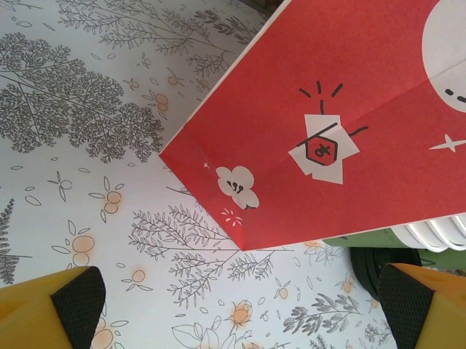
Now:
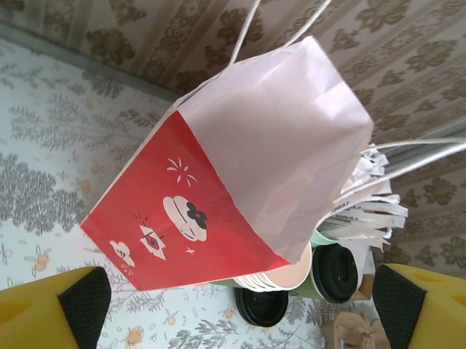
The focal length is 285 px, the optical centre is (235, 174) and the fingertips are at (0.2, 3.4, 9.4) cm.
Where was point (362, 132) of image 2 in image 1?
out of view
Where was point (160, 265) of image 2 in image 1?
[321, 197]
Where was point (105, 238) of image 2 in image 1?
[208, 166]
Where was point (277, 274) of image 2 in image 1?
out of view
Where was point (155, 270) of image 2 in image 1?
[301, 209]
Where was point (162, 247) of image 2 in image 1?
[347, 156]
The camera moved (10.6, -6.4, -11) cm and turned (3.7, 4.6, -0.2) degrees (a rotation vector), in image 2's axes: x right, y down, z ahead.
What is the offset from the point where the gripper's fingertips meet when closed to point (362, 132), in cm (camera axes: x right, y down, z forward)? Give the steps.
Same point in image 1: out of view, so can't triangulate
Depth by eye ≈ 28.8 cm
Right of the camera ≈ 13.0 cm
Down from the camera ≈ -4.3 cm
Offset = (right, down, depth) − fingertips = (13.0, -4.3, 28.8) − (0.2, 3.4, 9.4) = (12.8, -7.7, 19.4) cm
Would the fingertips close on that exact spot? no
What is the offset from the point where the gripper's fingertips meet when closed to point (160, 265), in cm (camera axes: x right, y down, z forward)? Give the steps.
Same point in image 1: (321, 197)
Lens distortion: small
With the camera's turn undone = (321, 197) rotated by (-3.7, -4.6, 0.2) degrees = (297, 215)
Disparity in x = 297 − 160 = 137 px
Pixels from centre = 297 − 235 = 62 px
Depth = (focal length × move right − pixels from centre × move ahead) ÷ disparity = (285 × 10.6 − 62 × (-11)) ÷ 137 = (3021 − (-682)) ÷ 137 = 3703 ÷ 137 = 27.0 cm
Right of the camera = (x − centre x) × depth ÷ focal length = (160 − 235) × 27.0 ÷ 285 = -7.1 cm
Down from the camera = (y − centre y) × depth ÷ focal length = (265 − 174) × 27.0 ÷ 285 = 8.6 cm
Offset = (right, down, depth) − fingertips = (-7.1, 8.6, 27.0) − (0.2, 3.4, 9.4) = (-7.3, 5.2, 17.6) cm
Would the fingertips close on that exact spot? no
